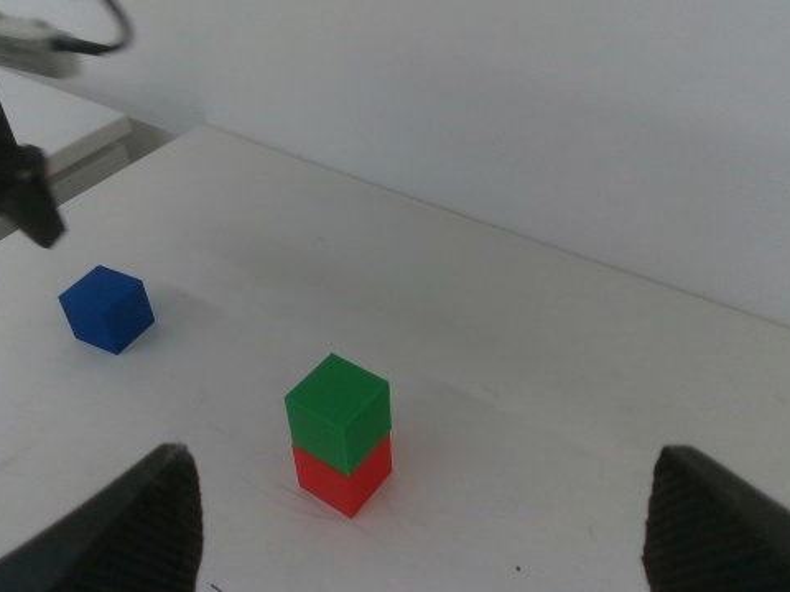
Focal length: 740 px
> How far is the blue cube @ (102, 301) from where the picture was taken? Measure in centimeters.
63.5 centimeters.
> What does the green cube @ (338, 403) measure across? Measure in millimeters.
68 millimeters.
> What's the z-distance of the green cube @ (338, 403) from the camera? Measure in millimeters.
478 millimeters.
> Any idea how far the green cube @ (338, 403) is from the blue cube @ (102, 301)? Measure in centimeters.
27.0 centimeters.
